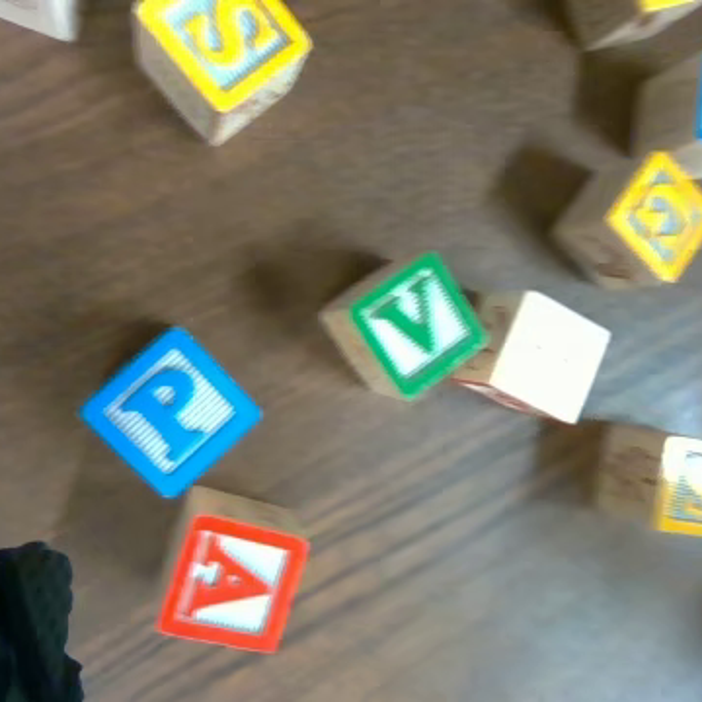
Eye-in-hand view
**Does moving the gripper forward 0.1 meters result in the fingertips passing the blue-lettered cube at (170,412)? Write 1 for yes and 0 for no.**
1

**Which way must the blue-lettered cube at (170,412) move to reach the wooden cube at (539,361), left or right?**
Right

